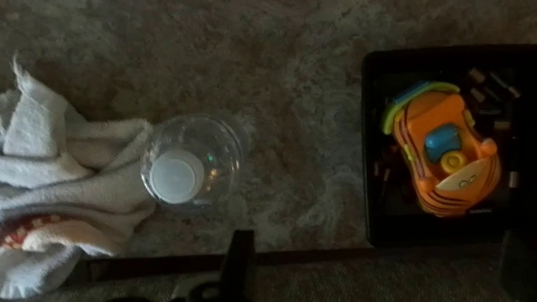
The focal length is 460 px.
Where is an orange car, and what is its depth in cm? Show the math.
Location: (451, 158)
Edge pixels: (414, 87), (473, 205)
Size in pixels = √((473 − 414)² + (205 − 87)²) = 132 px
Physical size ≈ 11.5 cm
Depth = focal length × physical size / size in pixels = 460 × 11.5 / 132 = 40.1 cm
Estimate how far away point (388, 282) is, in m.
0.395
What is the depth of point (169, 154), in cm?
26.0
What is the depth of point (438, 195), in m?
0.390
